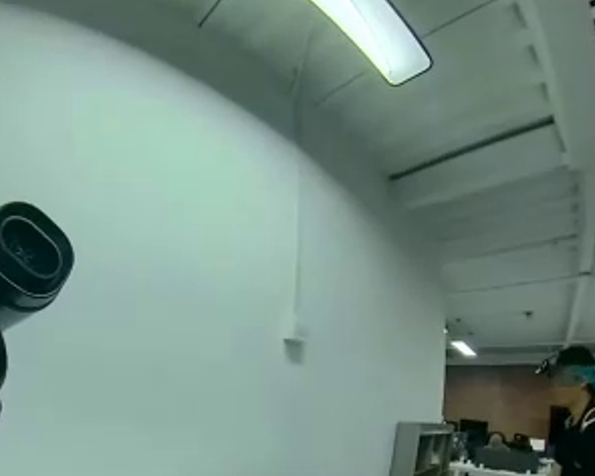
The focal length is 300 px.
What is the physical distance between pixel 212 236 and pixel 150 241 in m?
0.205

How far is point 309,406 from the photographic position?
1.032 metres

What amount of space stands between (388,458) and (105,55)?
6.932 ft

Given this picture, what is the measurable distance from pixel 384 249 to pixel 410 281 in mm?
365

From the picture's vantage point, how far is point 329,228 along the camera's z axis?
1.394 meters

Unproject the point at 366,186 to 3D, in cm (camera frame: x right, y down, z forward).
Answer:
(37.4, -28.0, 181.6)

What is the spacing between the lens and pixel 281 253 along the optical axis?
3.633ft

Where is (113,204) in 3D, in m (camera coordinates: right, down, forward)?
(-0.435, -0.106, 0.676)

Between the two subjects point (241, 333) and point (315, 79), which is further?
point (315, 79)

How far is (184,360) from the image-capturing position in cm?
70.0

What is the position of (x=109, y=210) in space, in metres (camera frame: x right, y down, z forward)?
(-0.439, -0.090, 0.662)

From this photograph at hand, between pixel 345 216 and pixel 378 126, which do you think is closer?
pixel 345 216

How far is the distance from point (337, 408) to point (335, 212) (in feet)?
2.737

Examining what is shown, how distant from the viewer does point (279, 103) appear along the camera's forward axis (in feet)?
4.584

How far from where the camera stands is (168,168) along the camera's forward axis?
0.839 m

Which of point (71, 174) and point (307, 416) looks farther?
point (307, 416)

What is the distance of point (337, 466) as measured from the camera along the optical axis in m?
1.095

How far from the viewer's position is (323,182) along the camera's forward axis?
1464mm

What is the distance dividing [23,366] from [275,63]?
5.291 feet

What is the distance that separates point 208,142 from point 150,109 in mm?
211

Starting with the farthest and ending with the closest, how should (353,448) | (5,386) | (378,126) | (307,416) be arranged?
(378,126) > (353,448) > (307,416) > (5,386)

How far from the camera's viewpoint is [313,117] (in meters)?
1.593

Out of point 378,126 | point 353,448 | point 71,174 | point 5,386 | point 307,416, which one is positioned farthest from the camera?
point 378,126
